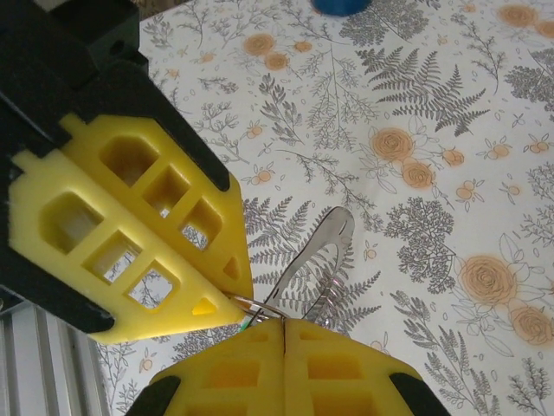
(1) Check whether the spot at pixel (103,235) lies at a greater depth than the spot at pixel (213,62).
Solution: No
(2) Tell me if the spot at pixel (367,220) is nearer to the camera than 21 inches.
Solution: Yes
(3) Find the depth of the spot at pixel (480,29). A rough figure will do. Spell it out.
Solution: Fifteen inches
(4) The spot at pixel (347,227): less than 9 inches from camera?
Solution: No
(5) what is distance of the spot at pixel (497,15) to the camera
A rough figure will do. Spell it out.
Solution: Sixteen inches
(6) Distance of the spot at pixel (347,227) relative to the spot at pixel (103,235)? A rough figure will do. Spell it out.
Solution: Ten inches
(7) Give the 3D distance separating the spot at pixel (213,62) and the spot at pixel (367,220). A rough figure will do. Spell it out.
Solution: Eleven inches
